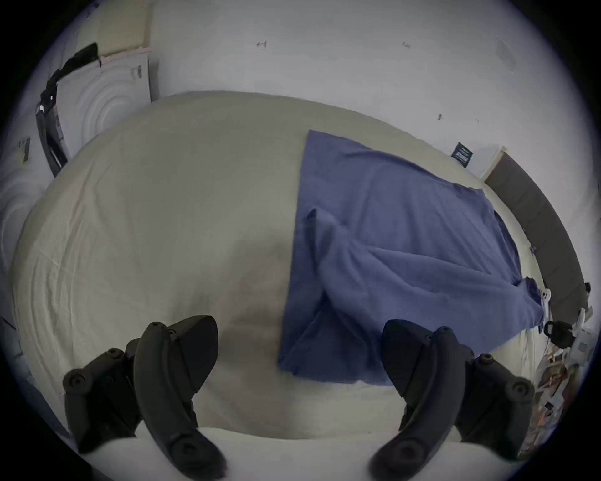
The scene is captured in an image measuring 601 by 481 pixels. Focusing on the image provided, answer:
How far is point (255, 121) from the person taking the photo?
12.21 inches

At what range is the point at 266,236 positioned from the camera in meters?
0.149

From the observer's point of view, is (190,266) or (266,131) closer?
(190,266)

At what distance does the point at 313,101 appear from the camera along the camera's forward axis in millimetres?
665

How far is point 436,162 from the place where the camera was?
1.547 feet

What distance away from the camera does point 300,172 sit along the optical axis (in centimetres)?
21.3

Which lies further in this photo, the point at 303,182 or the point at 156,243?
the point at 303,182

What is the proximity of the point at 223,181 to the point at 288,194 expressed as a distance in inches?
3.00

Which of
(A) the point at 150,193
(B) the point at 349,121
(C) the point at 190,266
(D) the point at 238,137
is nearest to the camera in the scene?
(C) the point at 190,266

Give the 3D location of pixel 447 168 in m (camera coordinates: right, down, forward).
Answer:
(0.554, -0.277, 0.483)

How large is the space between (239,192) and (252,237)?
6.0cm

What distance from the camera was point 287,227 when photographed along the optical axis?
0.158m

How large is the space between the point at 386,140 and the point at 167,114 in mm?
649

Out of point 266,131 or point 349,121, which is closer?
point 266,131

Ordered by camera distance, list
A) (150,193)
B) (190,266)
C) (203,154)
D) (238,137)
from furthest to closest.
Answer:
1. (238,137)
2. (203,154)
3. (150,193)
4. (190,266)

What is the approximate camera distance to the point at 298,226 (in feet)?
0.529

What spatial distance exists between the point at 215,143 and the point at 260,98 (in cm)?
47.9

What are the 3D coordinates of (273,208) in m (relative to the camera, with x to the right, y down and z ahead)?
(-0.027, -0.032, 0.169)

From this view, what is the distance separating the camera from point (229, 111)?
1.142ft

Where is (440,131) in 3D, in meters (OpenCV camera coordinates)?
(0.799, -0.632, 0.678)

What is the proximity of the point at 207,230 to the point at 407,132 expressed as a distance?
106.3cm

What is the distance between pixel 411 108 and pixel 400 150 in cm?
58.4

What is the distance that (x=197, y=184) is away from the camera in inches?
6.74
